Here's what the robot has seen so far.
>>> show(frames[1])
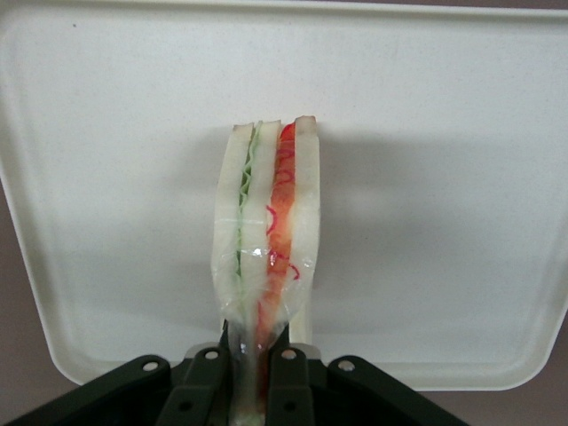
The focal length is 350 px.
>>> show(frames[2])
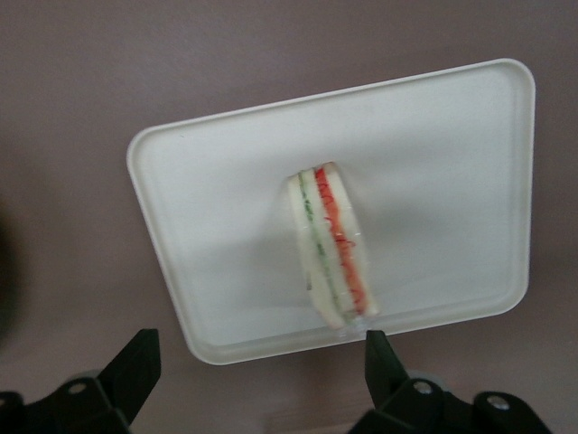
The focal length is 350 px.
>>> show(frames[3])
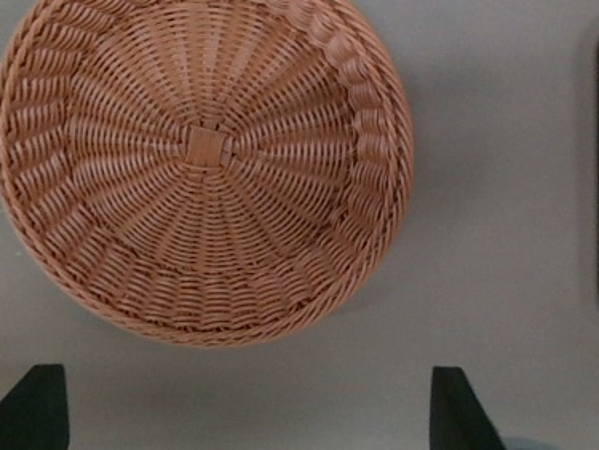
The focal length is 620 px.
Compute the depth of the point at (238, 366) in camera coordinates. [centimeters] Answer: about 55.0cm
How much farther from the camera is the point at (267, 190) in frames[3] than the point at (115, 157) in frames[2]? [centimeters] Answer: 14.4cm
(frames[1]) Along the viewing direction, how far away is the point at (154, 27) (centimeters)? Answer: about 18.7cm
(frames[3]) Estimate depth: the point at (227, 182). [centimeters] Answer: about 47.5cm
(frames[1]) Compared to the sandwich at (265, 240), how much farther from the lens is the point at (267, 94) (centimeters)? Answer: about 4.8cm
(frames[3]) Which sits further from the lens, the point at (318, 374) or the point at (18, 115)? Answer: the point at (318, 374)
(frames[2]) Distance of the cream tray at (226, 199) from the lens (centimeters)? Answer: about 34.6cm
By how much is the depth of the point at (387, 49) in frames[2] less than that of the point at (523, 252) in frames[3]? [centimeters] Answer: 19.4cm
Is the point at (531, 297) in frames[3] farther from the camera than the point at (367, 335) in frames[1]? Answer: yes
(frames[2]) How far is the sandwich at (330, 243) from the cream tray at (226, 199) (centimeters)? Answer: about 11.9cm
